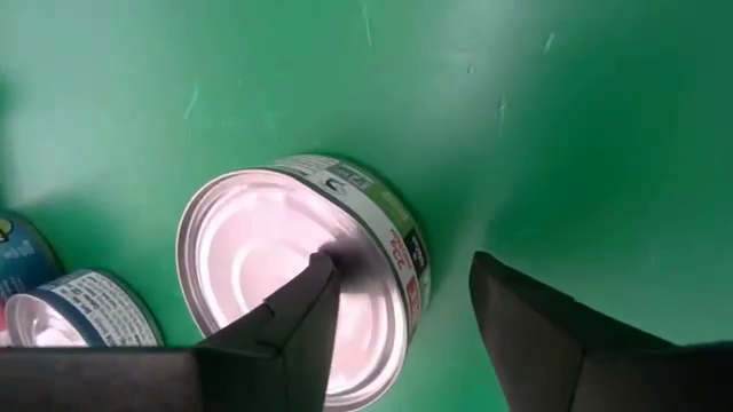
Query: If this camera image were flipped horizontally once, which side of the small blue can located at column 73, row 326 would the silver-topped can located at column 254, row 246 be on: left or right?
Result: left
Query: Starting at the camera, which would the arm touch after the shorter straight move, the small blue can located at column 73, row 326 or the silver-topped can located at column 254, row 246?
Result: the silver-topped can
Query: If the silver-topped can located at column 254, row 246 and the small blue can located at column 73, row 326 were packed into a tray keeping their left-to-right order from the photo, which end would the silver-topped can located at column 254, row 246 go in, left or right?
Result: right
